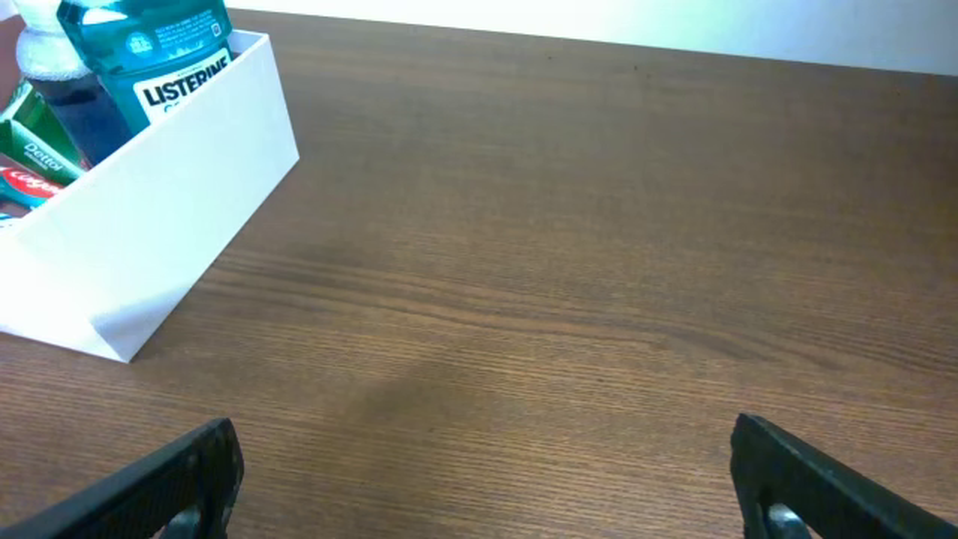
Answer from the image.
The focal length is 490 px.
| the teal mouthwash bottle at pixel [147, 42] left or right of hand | left |
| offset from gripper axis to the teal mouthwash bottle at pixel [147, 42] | left: 16.7 centimetres, up: 7.4 centimetres |
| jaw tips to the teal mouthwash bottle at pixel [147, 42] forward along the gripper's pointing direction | 19.5 centimetres |
